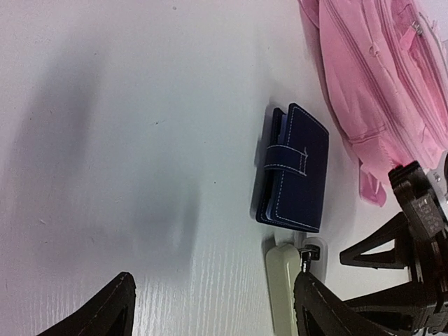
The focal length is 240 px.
Input: If the photo were rotated 90 degrees clockwise, which would be further right: the pale stapler at column 283, row 294 or the navy wallet at column 294, row 168?
Output: The navy wallet.
Input: After turning this image 90 degrees to the right, is the navy wallet at column 294, row 168 in the top or bottom half?
Output: Bottom.
